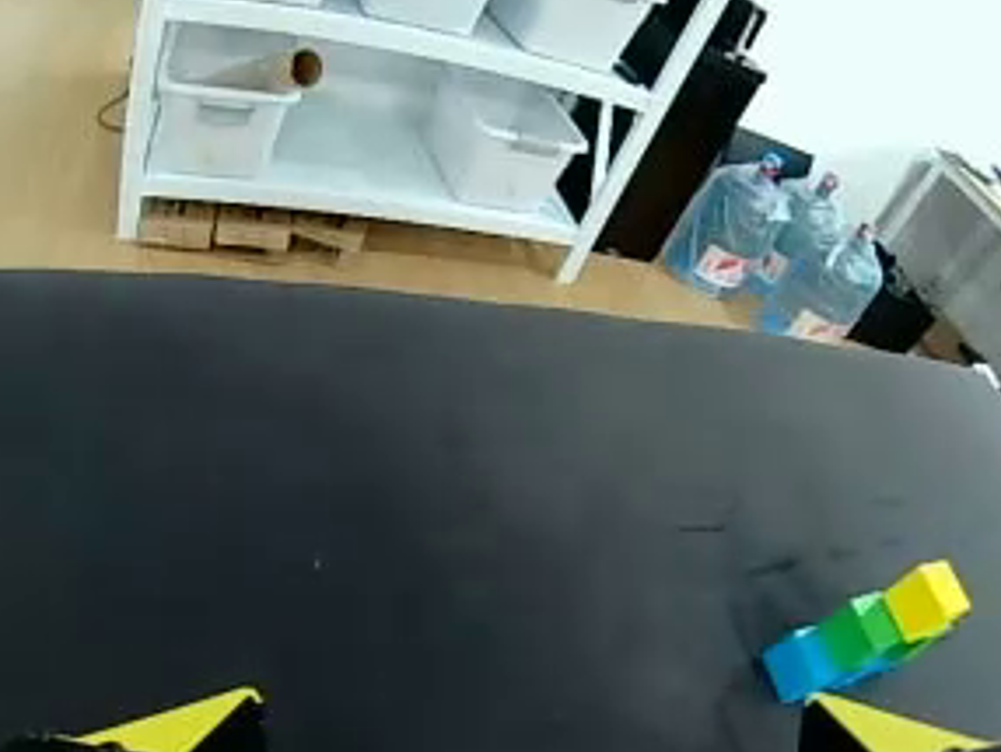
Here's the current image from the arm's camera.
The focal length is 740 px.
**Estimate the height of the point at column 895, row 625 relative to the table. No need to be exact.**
about 6 cm

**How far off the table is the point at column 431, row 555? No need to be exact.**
about 0 cm

